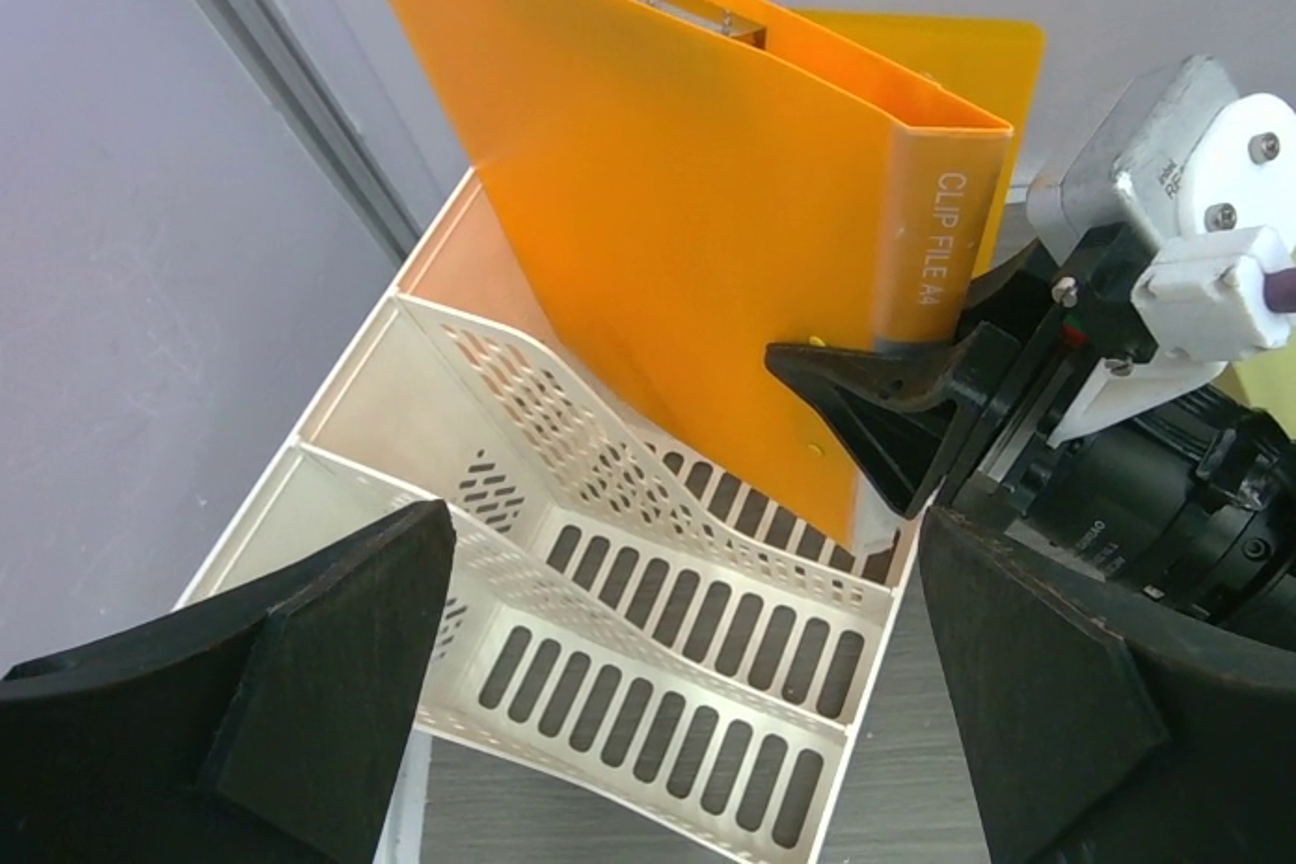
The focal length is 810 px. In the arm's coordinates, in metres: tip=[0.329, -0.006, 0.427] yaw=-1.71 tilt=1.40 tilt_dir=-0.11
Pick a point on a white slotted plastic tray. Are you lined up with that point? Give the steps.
White slotted plastic tray: pixel (654, 715)
Where the gripper would land if lowered straight down: (780, 771)
Gap right in the picture ≈ -0.081 m
Gap up in the picture ≈ 0.035 m
Picture right, in the arm's axes = (cos(yaw), sin(yaw)) = (cos(-1.71), sin(-1.71)) = (-0.139, -0.990)
Picture up, in the arm's axes = (-sin(yaw), cos(yaw)) = (0.990, -0.139)
Move = gap right × picture right + gap up × picture up = -0.081 × (-0.139, -0.990) + 0.035 × (0.990, -0.139) = (0.046, 0.075) m
New position = tip + move = (0.329, -0.006) + (0.046, 0.075) = (0.375, 0.069) m
Distance to move = √(0.046² + 0.075²) = 0.088 m
Lined up (within 0.02 m)? 0.088 ≥ 0.02, so no
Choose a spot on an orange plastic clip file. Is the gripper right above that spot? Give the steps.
Orange plastic clip file: pixel (743, 175)
Where the gripper would land if lowered straight down: (780, 771)
Gap right in the picture ≈ 0.013 m, ignoring height (the point only appears left of the landing spot because of the viewpoint)
Gap up in the picture ≈ 0.126 m
Picture right, in the arm's axes = (cos(yaw), sin(yaw)) = (cos(-1.71), sin(-1.71)) = (-0.139, -0.990)
Picture up, in the arm's axes = (-sin(yaw), cos(yaw)) = (0.990, -0.139)
Move = gap right × picture right + gap up × picture up = 0.013 × (-0.139, -0.990) + 0.126 × (0.990, -0.139) = (0.123, -0.030) m
New position = tip + move = (0.329, -0.006) + (0.123, -0.030) = (0.452, -0.036) m
Distance to move = √(0.123² + (-0.030)²) = 0.127 m
Lined up (within 0.02 m)? 0.127 ≥ 0.02, so no
